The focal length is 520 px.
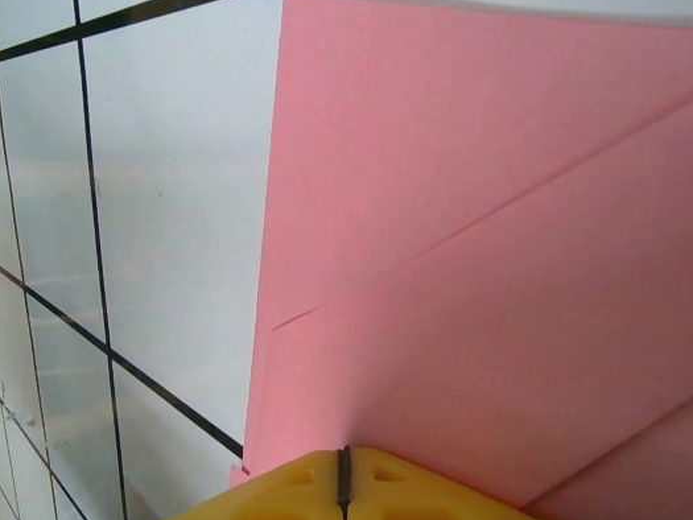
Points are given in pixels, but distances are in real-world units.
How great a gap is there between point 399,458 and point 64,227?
15.7 cm

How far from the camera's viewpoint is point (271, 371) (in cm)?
10.8

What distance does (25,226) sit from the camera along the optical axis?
0.732 feet

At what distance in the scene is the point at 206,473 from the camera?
0.137 meters

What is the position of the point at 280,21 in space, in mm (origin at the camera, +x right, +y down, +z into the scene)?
(-11, -41, 91)

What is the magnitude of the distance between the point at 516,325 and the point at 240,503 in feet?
0.144

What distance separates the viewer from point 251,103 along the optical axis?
100 millimetres

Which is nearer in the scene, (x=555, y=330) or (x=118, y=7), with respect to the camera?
(x=555, y=330)

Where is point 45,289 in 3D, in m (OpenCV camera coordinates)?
(-0.128, 0.013, 0.217)

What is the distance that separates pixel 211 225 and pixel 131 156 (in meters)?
0.042

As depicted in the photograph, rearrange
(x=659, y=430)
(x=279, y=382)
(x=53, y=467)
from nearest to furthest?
(x=659, y=430) → (x=279, y=382) → (x=53, y=467)

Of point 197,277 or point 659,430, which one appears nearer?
point 659,430

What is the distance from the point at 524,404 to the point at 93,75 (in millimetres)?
144

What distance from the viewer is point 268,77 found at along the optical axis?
95 mm

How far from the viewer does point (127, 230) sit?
0.148 m

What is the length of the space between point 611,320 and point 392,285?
32 millimetres

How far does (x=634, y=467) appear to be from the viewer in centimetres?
6.0

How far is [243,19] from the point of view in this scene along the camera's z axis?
9.8cm

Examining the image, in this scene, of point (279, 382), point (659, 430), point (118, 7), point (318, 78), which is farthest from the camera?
point (118, 7)

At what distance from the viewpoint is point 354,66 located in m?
0.081

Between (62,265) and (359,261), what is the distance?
0.509 ft

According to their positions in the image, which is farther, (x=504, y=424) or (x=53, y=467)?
(x=53, y=467)

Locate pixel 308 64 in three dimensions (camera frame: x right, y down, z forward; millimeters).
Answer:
(-6, -32, 88)
